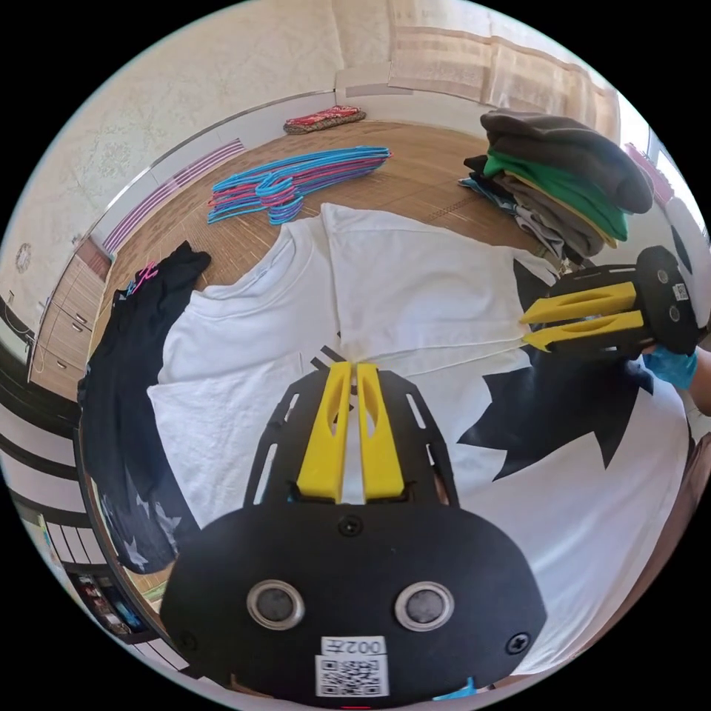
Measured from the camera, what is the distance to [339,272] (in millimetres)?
270

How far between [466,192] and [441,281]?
14.36 inches

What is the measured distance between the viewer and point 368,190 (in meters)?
0.38

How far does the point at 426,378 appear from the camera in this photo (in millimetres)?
207

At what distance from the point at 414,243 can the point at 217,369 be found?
0.32 meters

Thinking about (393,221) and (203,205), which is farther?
(203,205)

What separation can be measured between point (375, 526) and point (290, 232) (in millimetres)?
400

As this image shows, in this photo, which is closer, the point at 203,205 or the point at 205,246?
the point at 205,246

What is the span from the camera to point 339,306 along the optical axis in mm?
248

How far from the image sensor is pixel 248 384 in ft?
0.71

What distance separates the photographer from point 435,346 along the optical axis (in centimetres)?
21.3

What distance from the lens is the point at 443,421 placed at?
0.618ft

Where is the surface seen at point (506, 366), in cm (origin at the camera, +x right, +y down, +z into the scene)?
(16.3, 0.5, 19.7)

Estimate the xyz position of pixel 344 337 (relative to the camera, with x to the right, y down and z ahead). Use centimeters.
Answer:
(-1.6, -2.8, 22.9)

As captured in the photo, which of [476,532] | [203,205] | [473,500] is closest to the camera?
[476,532]

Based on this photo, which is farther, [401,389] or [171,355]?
[171,355]

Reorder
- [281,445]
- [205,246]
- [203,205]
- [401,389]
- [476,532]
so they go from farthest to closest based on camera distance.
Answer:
[203,205] > [205,246] > [401,389] > [281,445] > [476,532]

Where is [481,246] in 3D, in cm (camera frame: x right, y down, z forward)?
(18.7, -17.8, 26.0)

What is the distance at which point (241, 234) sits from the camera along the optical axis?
367 millimetres

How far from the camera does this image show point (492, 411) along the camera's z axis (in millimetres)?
184

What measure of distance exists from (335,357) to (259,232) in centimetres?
34.5

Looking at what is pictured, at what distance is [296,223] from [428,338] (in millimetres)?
311

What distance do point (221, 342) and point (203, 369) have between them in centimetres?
4.3
